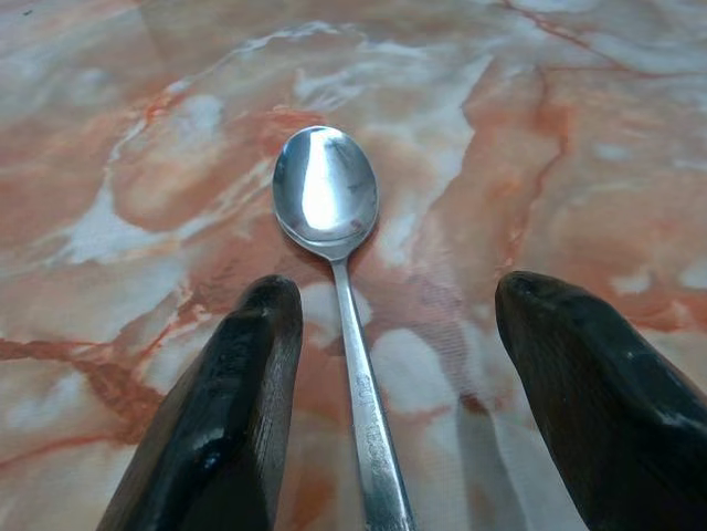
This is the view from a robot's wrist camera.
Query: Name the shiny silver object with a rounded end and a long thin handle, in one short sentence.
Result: It is a metal spoon.
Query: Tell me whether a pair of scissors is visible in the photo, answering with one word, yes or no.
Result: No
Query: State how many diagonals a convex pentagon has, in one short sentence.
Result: A convex pentagon has five diagonals.
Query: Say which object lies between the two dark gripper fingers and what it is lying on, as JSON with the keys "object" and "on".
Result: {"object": "spoon", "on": "marble-patterned surface"}
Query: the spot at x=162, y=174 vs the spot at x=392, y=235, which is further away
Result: spot at x=162, y=174
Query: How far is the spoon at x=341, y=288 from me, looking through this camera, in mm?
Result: 137
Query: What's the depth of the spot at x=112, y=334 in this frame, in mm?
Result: 136
